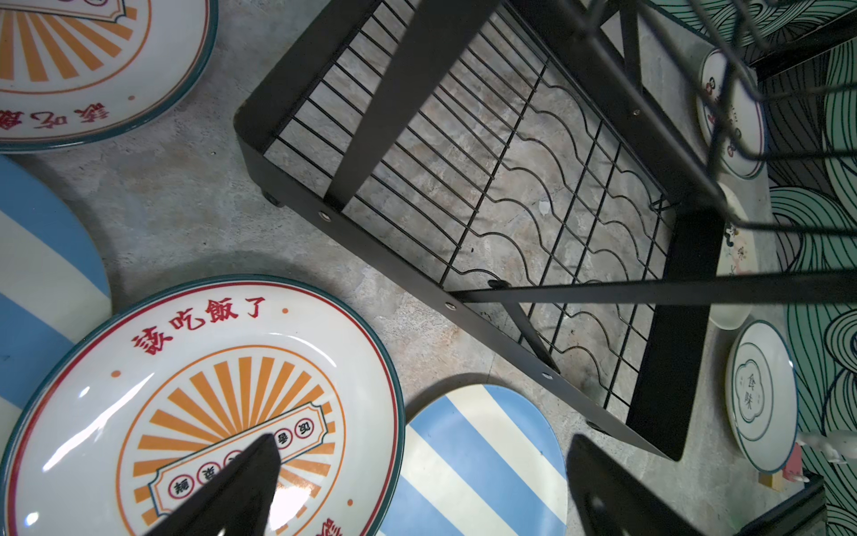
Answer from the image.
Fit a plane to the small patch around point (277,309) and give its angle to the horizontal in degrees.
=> About 27 degrees.
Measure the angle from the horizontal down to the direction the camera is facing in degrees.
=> About 65 degrees.
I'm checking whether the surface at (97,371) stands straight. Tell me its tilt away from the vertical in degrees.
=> About 67 degrees.
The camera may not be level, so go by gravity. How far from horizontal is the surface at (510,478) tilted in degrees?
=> About 0 degrees.
